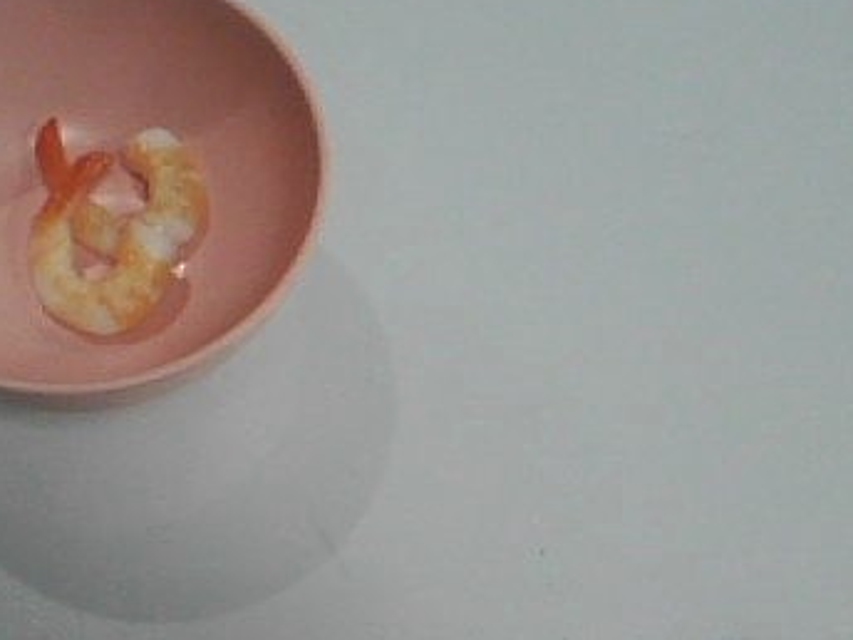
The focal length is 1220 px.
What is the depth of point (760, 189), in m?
0.401
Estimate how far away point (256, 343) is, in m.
0.368
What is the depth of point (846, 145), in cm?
41.0
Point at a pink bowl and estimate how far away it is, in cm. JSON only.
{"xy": [110, 45], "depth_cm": 36.0}
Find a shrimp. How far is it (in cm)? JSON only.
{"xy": [102, 306], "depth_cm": 35.3}
